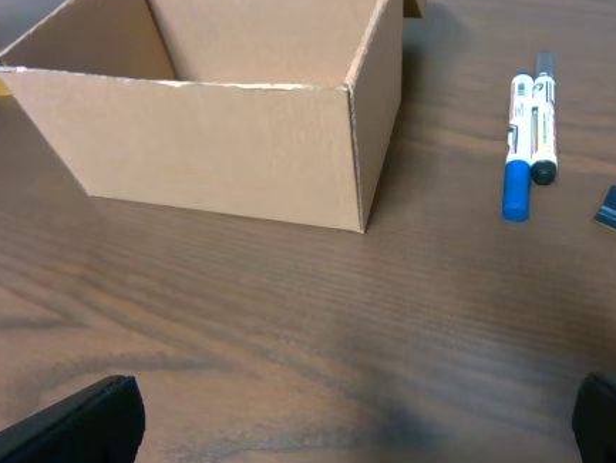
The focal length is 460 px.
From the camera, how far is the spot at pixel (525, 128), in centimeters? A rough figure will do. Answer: 29 cm.
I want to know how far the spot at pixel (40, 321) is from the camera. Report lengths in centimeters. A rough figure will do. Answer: 26 cm.
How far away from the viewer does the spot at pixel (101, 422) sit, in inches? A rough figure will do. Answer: 3 in.
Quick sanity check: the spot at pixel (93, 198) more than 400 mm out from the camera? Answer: Nope.
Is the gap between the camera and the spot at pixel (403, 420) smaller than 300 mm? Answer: Yep.
